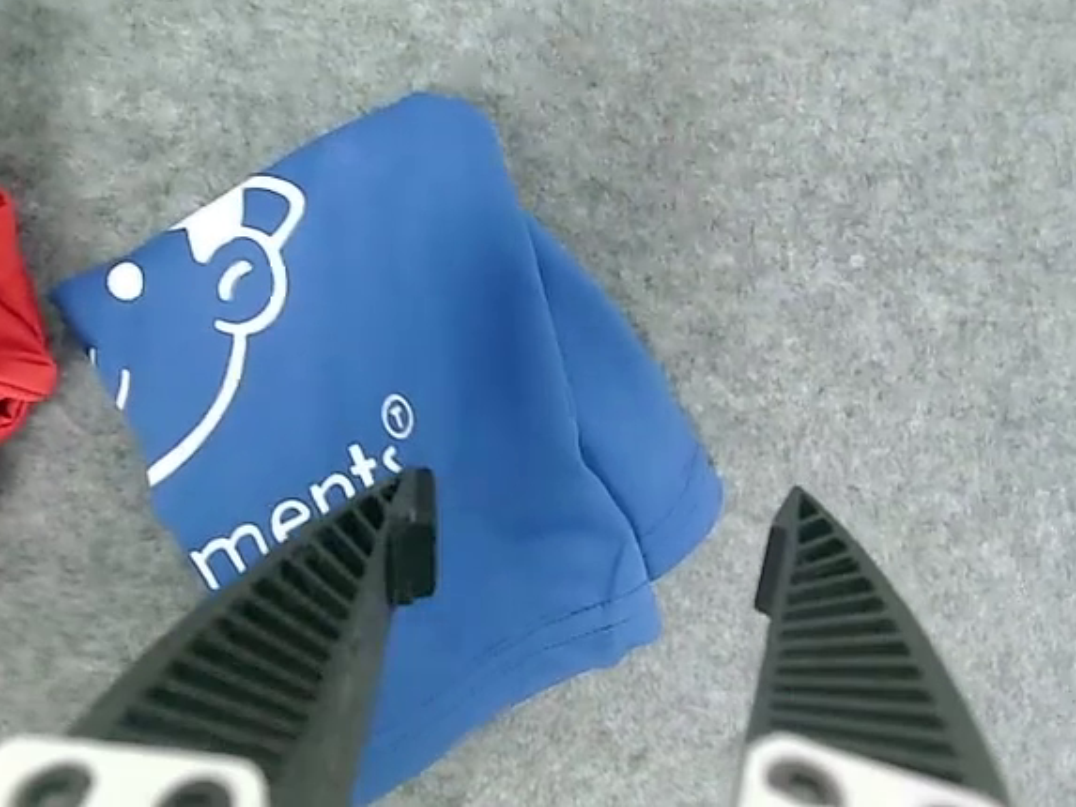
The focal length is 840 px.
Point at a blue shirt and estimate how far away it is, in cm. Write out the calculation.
Position in the image: (361, 318)
Endpoints: (256, 176), (548, 686)
Size in the image = sqrt((548 - 256)^2 + (686 - 176)^2) = 588 px
Physical size ≈ 16.8 cm
Distance from the camera = focal length * physical size / size in the image = 840 * 16.8 / 588 = 24.0 cm
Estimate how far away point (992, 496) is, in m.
0.341
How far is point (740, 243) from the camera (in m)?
0.313
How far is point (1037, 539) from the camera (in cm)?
34.6
